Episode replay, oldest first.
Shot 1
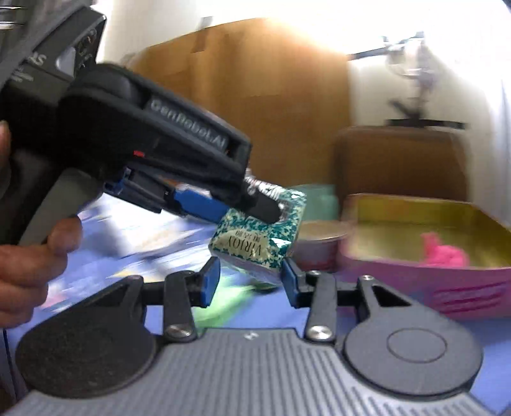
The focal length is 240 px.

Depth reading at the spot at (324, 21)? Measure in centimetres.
44.5 centimeters
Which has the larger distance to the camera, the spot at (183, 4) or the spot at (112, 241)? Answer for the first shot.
the spot at (183, 4)
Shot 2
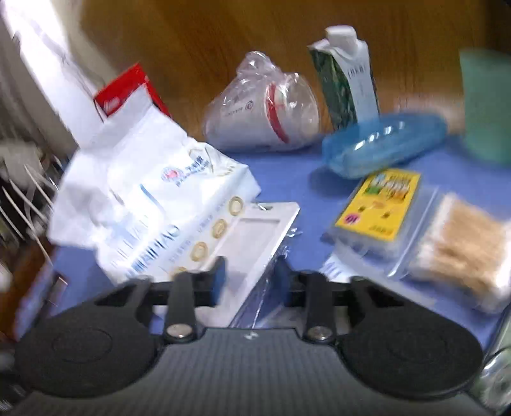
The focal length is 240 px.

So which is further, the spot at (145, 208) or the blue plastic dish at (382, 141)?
the blue plastic dish at (382, 141)
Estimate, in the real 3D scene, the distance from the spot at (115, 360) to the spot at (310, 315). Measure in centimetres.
5.6 centimeters
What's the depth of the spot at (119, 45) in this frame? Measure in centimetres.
43.9 centimeters
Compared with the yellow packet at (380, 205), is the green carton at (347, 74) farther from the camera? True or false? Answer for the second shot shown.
true
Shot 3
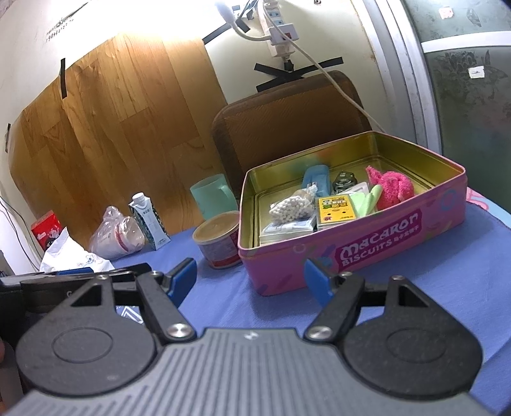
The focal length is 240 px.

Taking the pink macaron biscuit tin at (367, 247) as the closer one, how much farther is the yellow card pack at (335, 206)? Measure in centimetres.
8.3 centimeters
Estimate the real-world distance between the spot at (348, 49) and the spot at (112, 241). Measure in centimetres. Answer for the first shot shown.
66.7 centimeters
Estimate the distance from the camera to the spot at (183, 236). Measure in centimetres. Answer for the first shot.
47.2 centimeters
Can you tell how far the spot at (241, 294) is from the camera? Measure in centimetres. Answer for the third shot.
27.0 centimeters
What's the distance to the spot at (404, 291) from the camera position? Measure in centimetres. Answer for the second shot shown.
11.7 centimeters
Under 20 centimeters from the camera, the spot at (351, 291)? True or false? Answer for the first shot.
true
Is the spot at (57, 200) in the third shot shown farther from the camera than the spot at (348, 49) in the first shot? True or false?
true
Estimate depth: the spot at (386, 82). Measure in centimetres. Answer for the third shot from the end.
43.2 centimeters
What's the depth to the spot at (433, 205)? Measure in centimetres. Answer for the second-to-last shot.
15.0 centimeters
